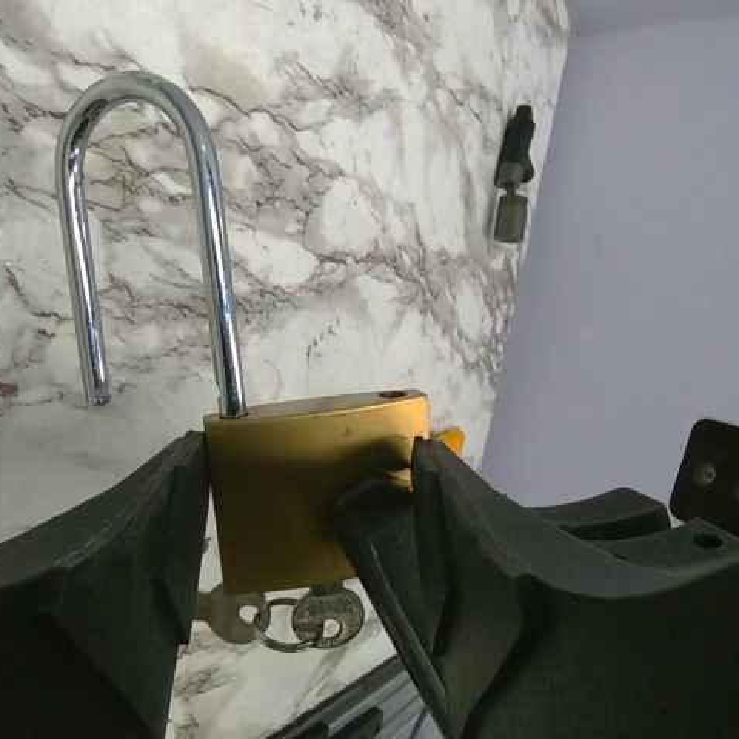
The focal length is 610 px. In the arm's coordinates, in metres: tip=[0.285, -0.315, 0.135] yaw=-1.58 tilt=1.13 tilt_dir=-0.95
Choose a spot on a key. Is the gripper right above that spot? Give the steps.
Key: at (328, 604)
Where the gripper would land: (21, 378)
Error right in the picture ≈ -0.002 m
Error up in the picture ≈ -0.041 m
Picture right, in the arm's axes = (cos(yaw), sin(yaw)) = (cos(-1.58), sin(-1.58)) = (-0.009, -1.000)
Picture up, in the arm's axes = (-sin(yaw), cos(yaw)) = (1.000, -0.009)
Move = error right × picture right + error up × picture up = -0.002 × (-0.009, -1.000) + (-0.041) × (1.000, -0.009) = (-0.041, 0.002) m
Target = tip + move = (0.285, -0.315) + (-0.041, 0.002) = (0.244, -0.313) m
Distance to move = √((-0.041)² + 0.002²) = 0.041 m
Lined up (within 0.02 m)? 0.041 ≥ 0.02, so no
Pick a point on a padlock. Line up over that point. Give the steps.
Padlock: at (280, 458)
Where the gripper would land: (21, 378)
Error right in the picture ≈ -0.011 m (as if seen from straight overhead; perspective puts the point's pixel right of the landing spot)
Error up in the picture ≈ 0.003 m
Picture right, in the arm's axes = (cos(yaw), sin(yaw)) = (cos(-1.58), sin(-1.58)) = (-0.009, -1.000)
Picture up, in the arm's axes = (-sin(yaw), cos(yaw)) = (1.000, -0.009)
Move = error right × picture right + error up × picture up = -0.011 × (-0.009, -1.000) + 0.003 × (1.000, -0.009) = (0.003, 0.011) m
Target = tip + move = (0.285, -0.315) + (0.003, 0.011) = (0.288, -0.304) m
Distance to move = √(0.003² + 0.011²) = 0.011 m
Lined up already (within 0.02 m)? 0.011 < 0.02, so yes
